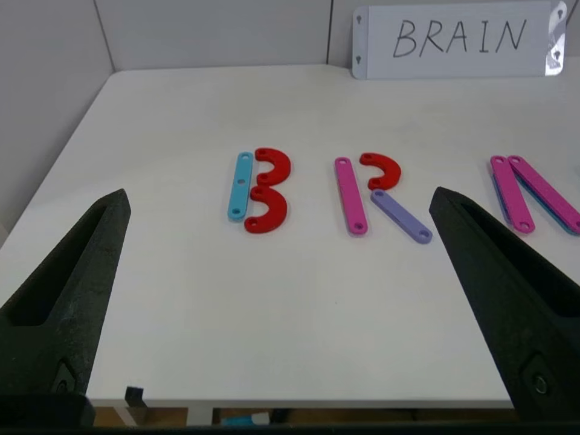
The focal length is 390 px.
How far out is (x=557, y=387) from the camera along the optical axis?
7.8 centimetres

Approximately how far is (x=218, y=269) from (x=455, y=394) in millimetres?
224

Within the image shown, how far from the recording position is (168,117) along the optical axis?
57.2 cm

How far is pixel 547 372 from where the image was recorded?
0.263ft

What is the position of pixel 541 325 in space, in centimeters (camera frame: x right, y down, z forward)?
(4.9, 2.1, 8.1)

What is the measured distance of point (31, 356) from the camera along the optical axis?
0.213ft

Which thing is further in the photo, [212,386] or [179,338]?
[179,338]

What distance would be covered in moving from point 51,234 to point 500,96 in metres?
0.64

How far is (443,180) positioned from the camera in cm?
47.1

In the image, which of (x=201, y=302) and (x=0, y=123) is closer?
(x=201, y=302)

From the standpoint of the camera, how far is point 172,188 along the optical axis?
0.46 meters

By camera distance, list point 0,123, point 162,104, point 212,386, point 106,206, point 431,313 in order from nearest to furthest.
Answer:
point 106,206 → point 212,386 → point 431,313 → point 0,123 → point 162,104

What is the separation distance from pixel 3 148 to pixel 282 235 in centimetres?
34.4

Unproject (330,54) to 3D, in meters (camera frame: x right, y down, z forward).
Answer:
(0.070, -0.287, 0.690)

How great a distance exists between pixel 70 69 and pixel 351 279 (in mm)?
516

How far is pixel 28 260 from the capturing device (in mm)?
381

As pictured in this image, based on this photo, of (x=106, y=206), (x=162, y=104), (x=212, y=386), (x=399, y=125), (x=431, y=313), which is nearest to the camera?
(x=106, y=206)

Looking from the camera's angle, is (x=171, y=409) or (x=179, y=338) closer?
(x=171, y=409)

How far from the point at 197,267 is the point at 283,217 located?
10.6 centimetres

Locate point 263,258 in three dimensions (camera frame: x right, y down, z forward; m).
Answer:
(-0.028, 0.041, 0.388)

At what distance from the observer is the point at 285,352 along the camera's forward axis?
0.32m

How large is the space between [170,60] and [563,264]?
0.65 meters

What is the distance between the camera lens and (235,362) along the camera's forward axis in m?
0.31
